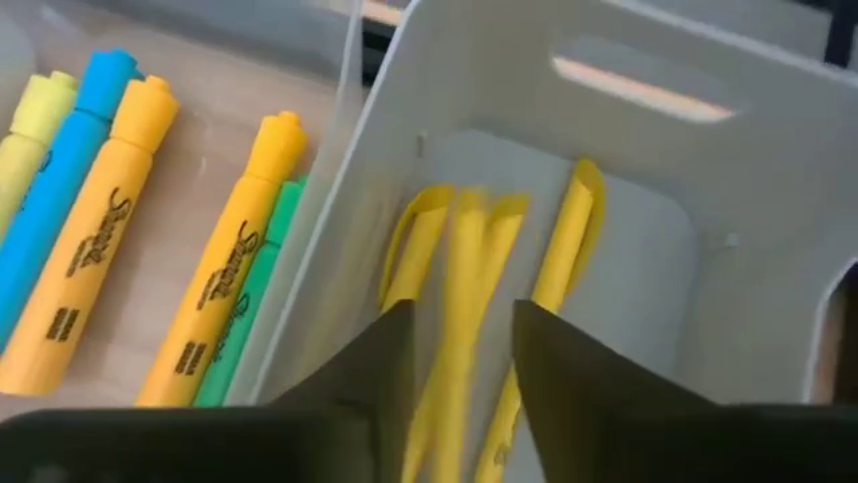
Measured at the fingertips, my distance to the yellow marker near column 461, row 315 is 5 cm.
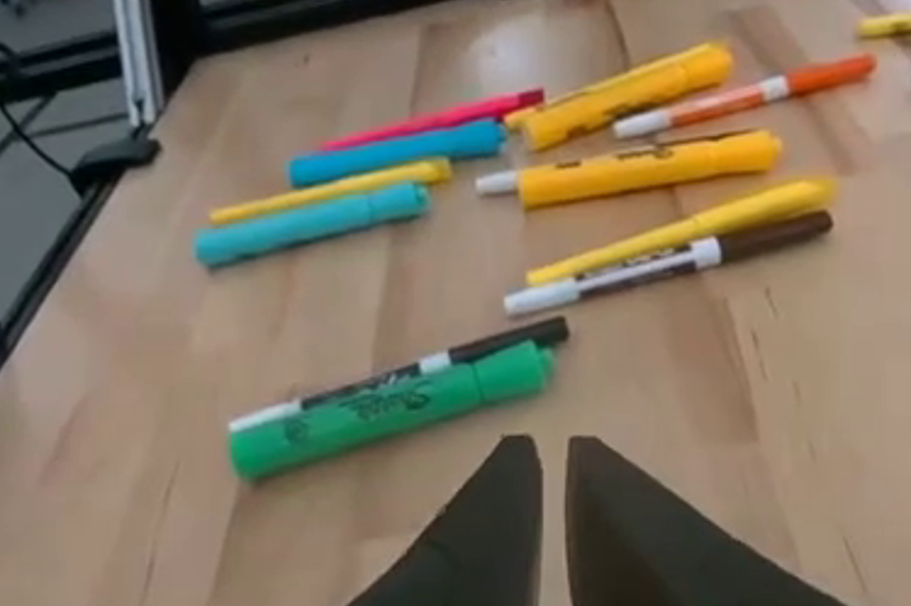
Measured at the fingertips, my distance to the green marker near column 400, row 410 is 18 cm.
